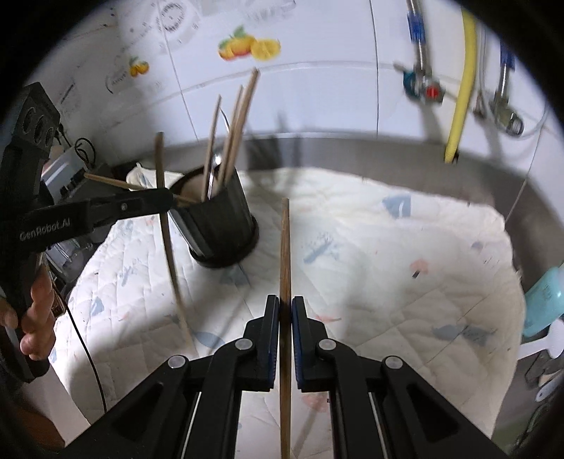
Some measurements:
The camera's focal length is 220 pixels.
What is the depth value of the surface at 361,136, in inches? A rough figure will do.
Its depth is about 11 in.
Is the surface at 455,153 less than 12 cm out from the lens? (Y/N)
N
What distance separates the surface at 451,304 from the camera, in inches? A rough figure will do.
About 8 in from the camera.
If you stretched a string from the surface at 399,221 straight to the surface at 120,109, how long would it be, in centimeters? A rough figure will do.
It's about 64 cm.
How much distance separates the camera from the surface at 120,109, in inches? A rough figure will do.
Looks like 13 in.
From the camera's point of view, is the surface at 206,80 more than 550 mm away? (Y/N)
N
